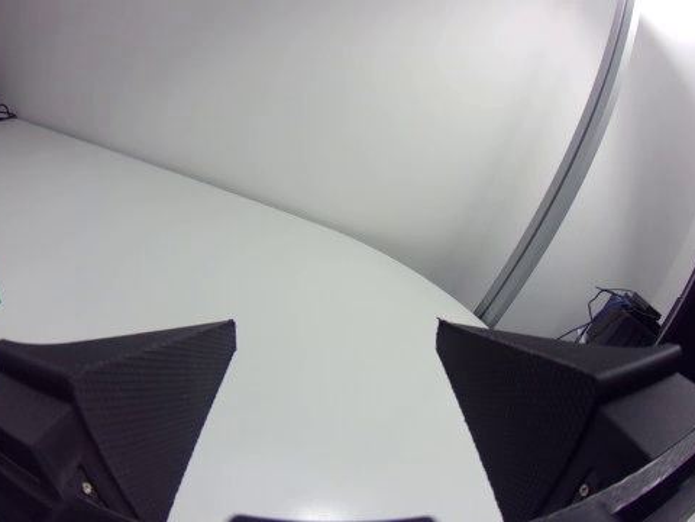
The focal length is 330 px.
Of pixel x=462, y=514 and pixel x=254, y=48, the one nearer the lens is pixel x=462, y=514.
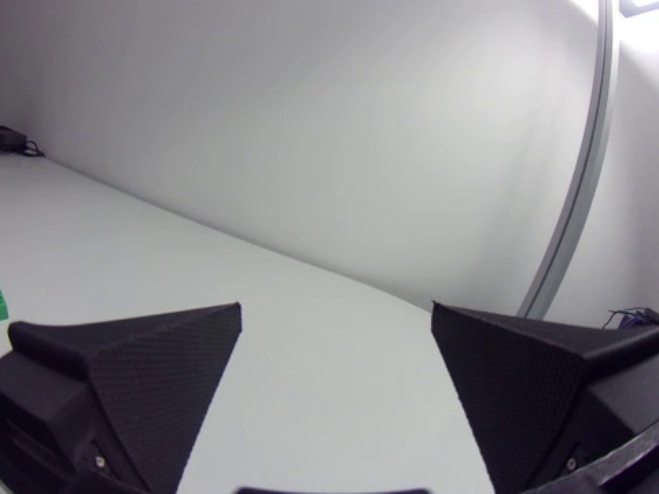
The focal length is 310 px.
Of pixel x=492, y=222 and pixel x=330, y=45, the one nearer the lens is pixel x=330, y=45.
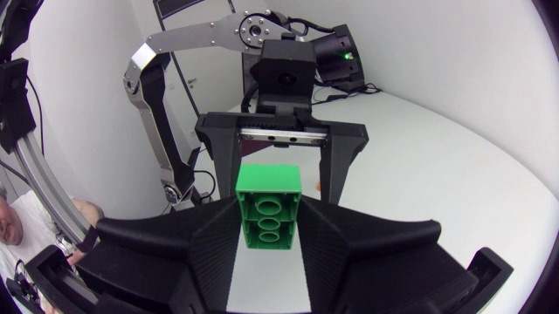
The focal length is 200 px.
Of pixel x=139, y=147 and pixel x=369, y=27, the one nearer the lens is pixel x=369, y=27.
